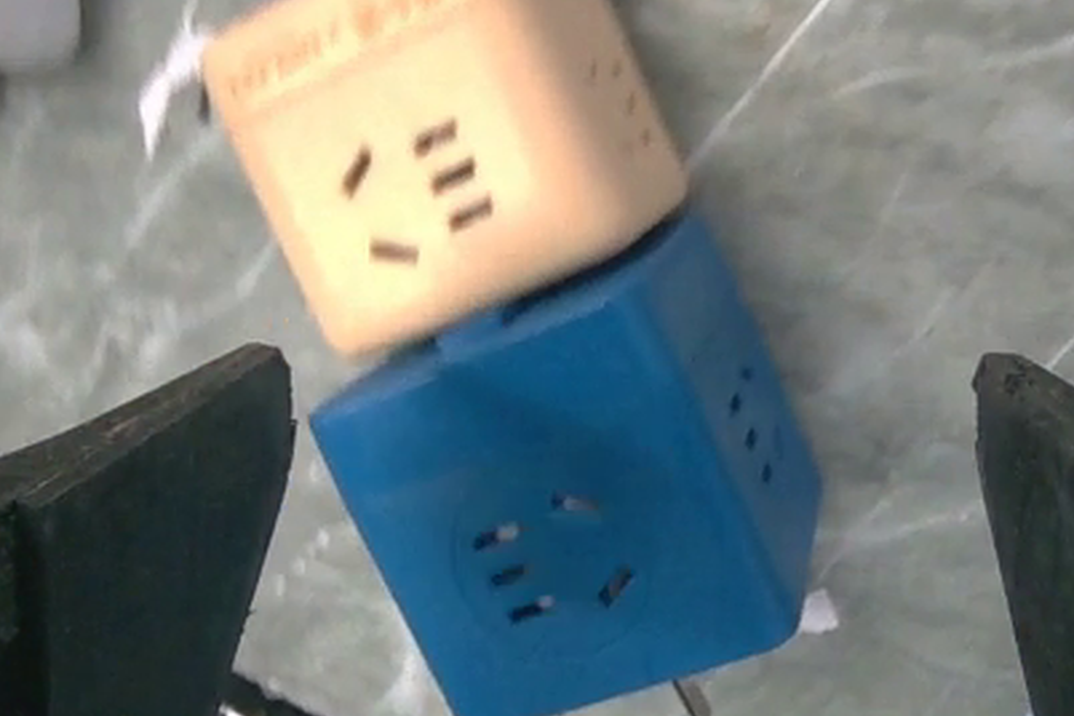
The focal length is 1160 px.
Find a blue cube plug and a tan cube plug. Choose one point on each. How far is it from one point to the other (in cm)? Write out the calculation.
Blue cube plug: pixel (570, 452), depth ≈ 17.1 cm
Tan cube plug: pixel (442, 124), depth ≈ 17.4 cm
Difference in the image plane ≈ 5.2 cm
Depth difference = 17.4 - 17.1 = 0.3 cm
Straight-line distance = √(difference in the image plane² + depth difference²) = √(5.2² + 0.3²) = 5.2 cm
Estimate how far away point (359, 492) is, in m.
0.18
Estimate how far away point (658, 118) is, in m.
0.21
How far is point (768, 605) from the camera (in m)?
0.17
